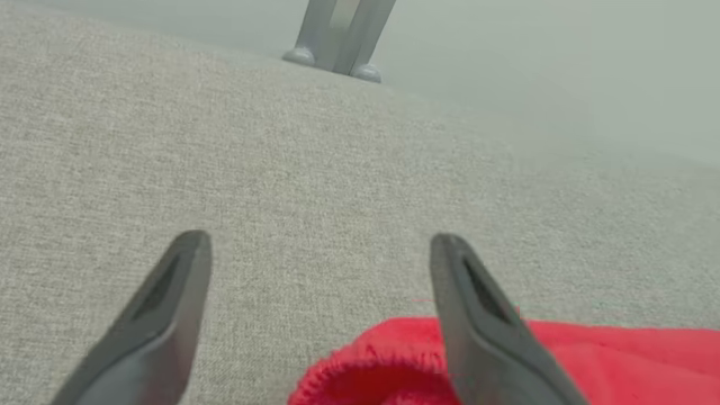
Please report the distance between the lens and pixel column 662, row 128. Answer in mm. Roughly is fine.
Roughly 908mm.
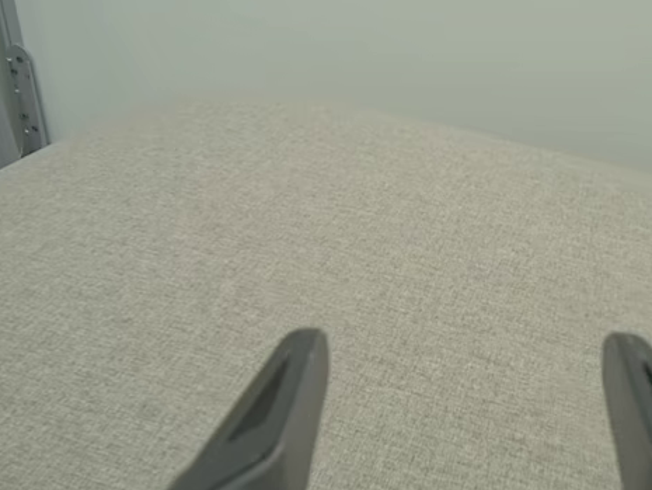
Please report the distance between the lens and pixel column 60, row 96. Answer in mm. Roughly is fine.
Roughly 1005mm.
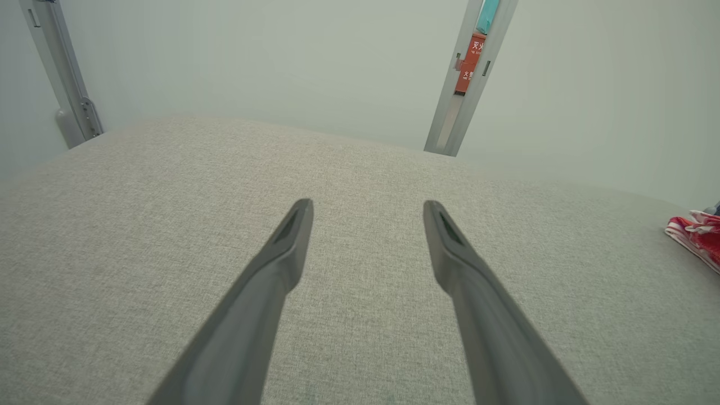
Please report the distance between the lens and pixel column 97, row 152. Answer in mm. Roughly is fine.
Roughly 327mm.
